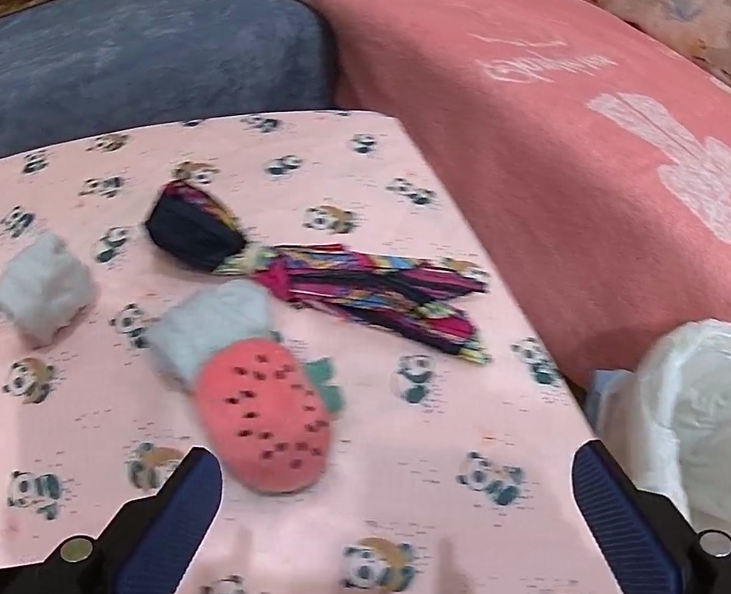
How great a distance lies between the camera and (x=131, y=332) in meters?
0.259

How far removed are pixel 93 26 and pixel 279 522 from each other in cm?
71.6

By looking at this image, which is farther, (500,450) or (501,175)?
(501,175)

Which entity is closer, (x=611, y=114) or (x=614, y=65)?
(x=611, y=114)

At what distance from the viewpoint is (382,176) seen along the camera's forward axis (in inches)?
15.10

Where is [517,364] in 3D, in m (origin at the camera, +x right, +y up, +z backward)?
(0.095, -0.042, -0.289)

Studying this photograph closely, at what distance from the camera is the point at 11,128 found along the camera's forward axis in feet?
1.351

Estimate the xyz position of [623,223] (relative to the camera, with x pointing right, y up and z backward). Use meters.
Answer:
(0.239, 0.071, -0.398)

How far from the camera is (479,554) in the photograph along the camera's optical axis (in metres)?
0.213

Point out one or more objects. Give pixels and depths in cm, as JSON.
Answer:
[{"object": "pink blanket", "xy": [665, 181], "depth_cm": 38.5}, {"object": "pink panda sheet", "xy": [314, 586], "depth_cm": 19.4}, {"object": "folded colourful scarf", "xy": [314, 275], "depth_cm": 28.1}, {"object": "blue cushion", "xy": [81, 72], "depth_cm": 46.1}, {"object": "pink strawberry plush", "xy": [268, 423], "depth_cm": 20.3}]

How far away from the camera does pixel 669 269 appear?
0.374 meters

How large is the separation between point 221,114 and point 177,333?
0.501m

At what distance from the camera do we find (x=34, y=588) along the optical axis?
0.186 ft

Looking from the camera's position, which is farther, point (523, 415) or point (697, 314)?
point (697, 314)

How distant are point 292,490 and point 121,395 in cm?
10.8

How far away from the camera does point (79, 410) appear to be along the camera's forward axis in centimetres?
22.5

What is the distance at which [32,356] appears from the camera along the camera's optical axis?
23.7 centimetres

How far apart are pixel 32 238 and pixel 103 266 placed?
7.4cm
